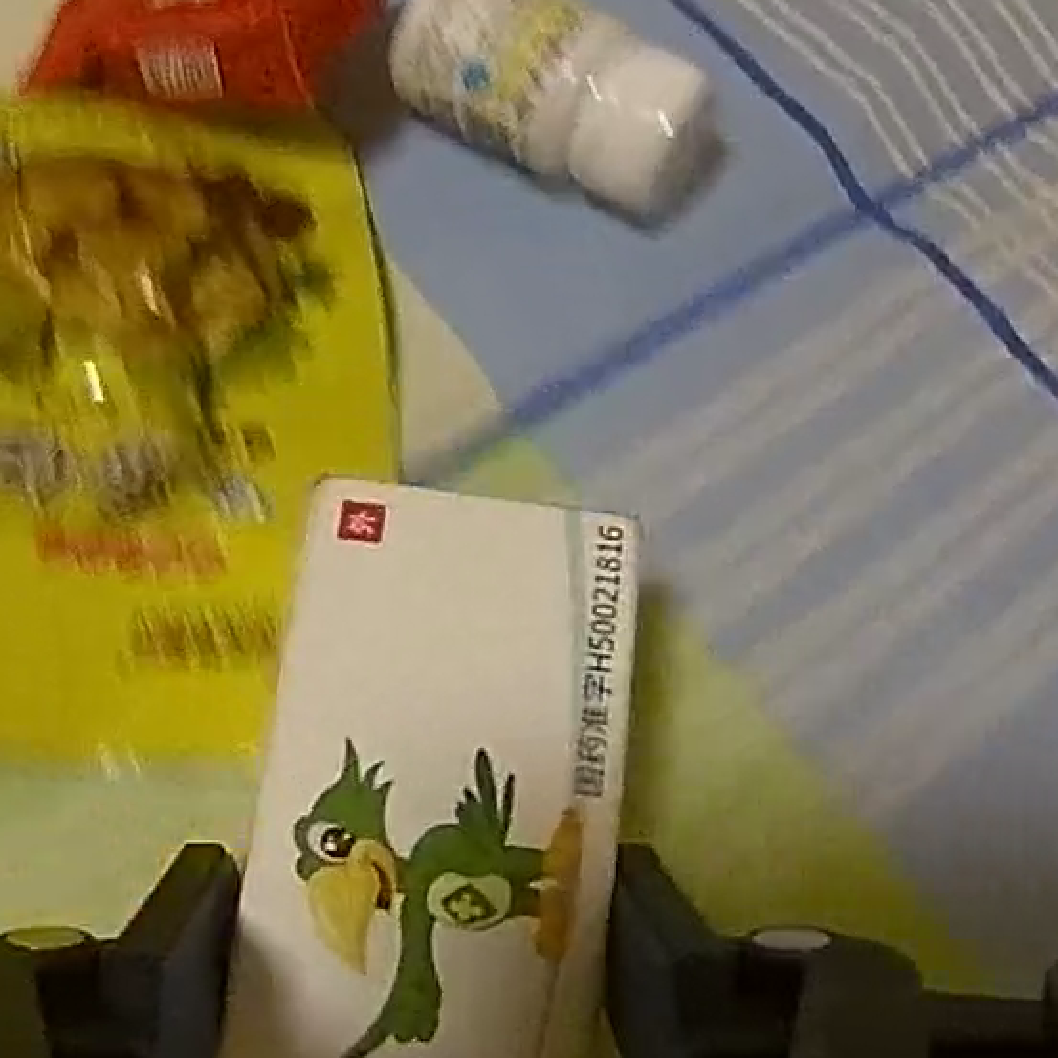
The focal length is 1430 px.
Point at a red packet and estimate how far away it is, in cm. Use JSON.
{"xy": [203, 27], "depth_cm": 20.9}
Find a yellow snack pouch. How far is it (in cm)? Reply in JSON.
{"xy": [117, 391], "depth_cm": 18.5}
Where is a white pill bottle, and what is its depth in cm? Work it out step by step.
Pixel: (557, 94)
Edges: (509, 160), (584, 5)
Apparent size = √((584 − 509)² + (160 − 5)²) = 172 px
Physical size ≈ 2.7 cm
Distance from the camera = focal length × physical size ÷ apparent size = 1430 × 2.7 ÷ 172 = 22.4 cm
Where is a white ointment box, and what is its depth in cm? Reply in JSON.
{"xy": [452, 831], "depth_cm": 13.5}
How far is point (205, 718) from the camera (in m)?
0.179
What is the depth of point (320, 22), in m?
0.213
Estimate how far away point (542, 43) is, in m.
0.207
